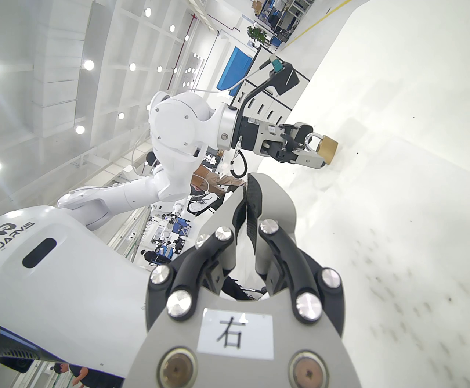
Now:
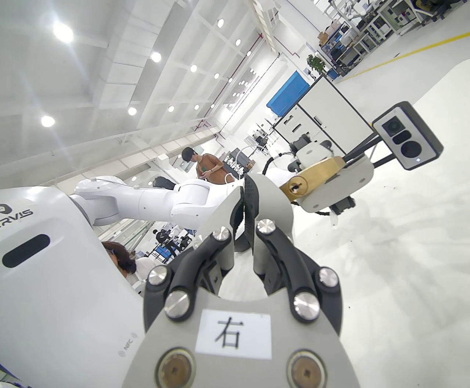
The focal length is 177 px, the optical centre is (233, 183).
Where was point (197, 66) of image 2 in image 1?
[136, 63]
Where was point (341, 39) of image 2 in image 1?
[274, 4]
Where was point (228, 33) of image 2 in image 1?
[159, 21]
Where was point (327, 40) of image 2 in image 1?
[262, 8]
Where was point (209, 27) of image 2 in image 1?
[137, 19]
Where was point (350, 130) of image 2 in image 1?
[300, 93]
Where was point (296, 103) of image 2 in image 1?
[244, 79]
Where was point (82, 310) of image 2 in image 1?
[102, 289]
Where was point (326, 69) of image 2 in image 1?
[268, 38]
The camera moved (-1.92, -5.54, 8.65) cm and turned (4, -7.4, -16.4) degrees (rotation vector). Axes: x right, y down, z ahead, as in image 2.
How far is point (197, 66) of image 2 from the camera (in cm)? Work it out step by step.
In image 1: (136, 63)
Lens distortion: too large to triangulate
Depth ≈ 459.4 cm
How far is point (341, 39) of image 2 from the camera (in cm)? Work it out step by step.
In image 1: (274, 4)
Lens distortion: too large to triangulate
Depth ≈ 426.0 cm
